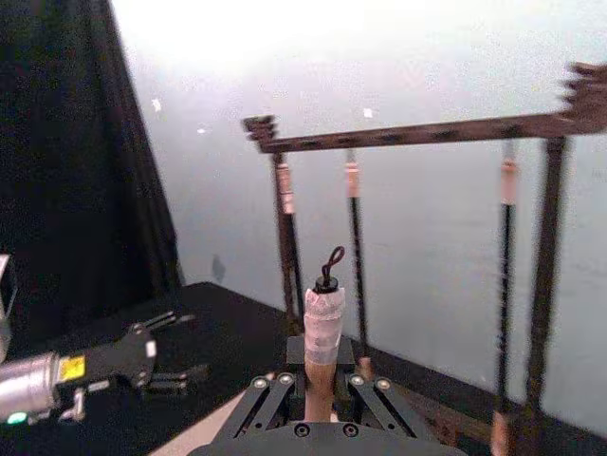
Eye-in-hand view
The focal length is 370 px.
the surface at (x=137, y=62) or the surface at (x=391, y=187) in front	surface at (x=391, y=187)
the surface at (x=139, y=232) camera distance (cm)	99
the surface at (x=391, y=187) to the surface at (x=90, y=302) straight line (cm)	81
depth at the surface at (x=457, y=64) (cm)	40
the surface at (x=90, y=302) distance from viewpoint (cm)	93
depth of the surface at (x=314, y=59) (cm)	53
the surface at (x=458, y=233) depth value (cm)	45
